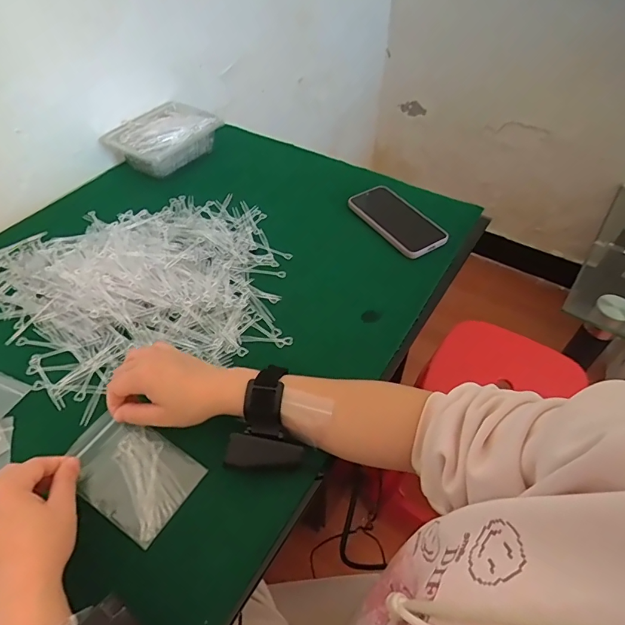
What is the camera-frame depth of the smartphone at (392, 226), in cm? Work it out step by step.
Opposite edges: (361, 192), (434, 250)
Physical span across the view ≈ 14.3 cm
Span in the image = √((434 − 361)² + (250 − 192)²) = 93 px
Focal length ≈ 440 px
Depth = focal length × physical span ÷ span in the image = 440 × 14.3 ÷ 93 = 67.7 cm
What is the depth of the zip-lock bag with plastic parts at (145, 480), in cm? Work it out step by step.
Opposite edges: (80, 435), (176, 511)
Physical span across the view ≈ 11.5 cm
Span in the image = √((176 − 80)² + (511 − 435)²) = 122 px
Depth = focal length × physical span ÷ span in the image = 440 × 11.5 ÷ 122 = 41.5 cm
